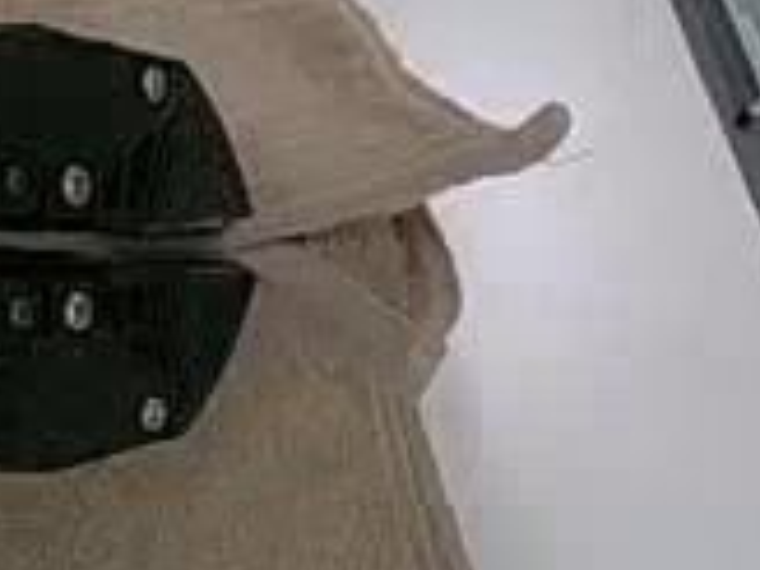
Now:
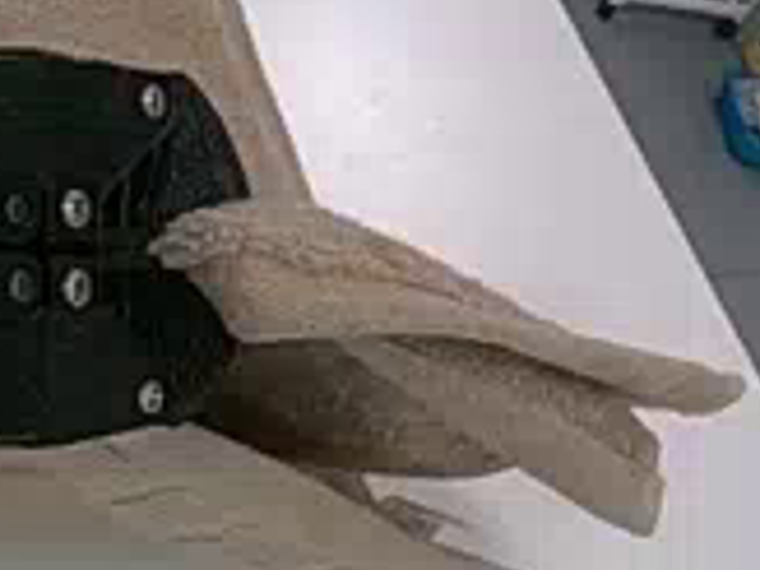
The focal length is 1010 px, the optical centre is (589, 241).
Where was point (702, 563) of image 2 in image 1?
out of view
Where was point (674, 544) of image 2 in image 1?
out of view
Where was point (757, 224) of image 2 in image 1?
out of view
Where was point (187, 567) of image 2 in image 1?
out of view
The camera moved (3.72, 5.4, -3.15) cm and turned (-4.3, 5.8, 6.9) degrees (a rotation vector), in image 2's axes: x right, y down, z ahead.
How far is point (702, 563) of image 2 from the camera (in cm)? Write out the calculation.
Same point in image 1: out of view, so can't triangulate
Depth: about 40.3 cm
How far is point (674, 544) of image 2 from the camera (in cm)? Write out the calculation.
Same point in image 1: out of view, so can't triangulate
Depth: about 40.0 cm
